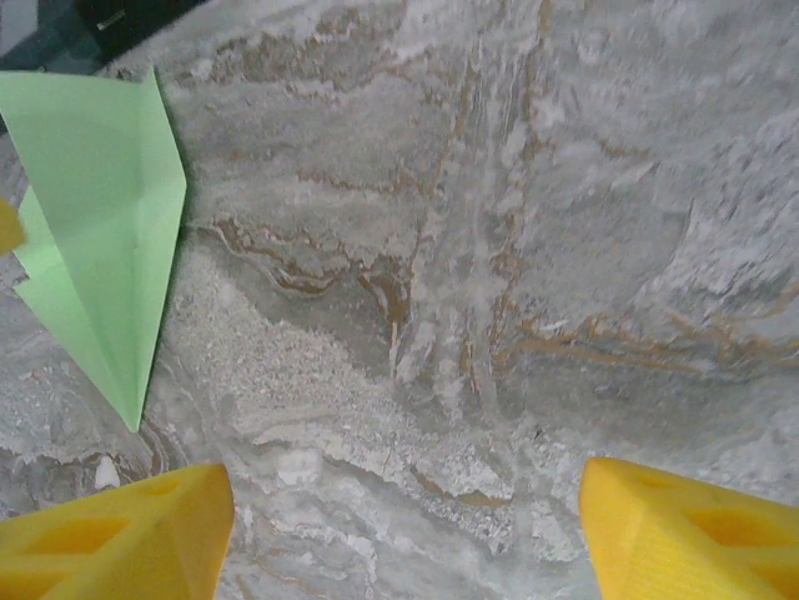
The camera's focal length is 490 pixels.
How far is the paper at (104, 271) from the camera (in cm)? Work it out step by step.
Actual size ≈ 19.6 cm
Edges: (86, 76), (117, 410)
Apparent size = √((117 − 86)² + (410 − 76)²) = 335 px
Depth = focal length × actual size / apparent size = 490 × 19.6 / 335 = 28.7 cm
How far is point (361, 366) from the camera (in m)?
0.206
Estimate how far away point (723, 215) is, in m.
0.154
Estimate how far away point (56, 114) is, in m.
0.273
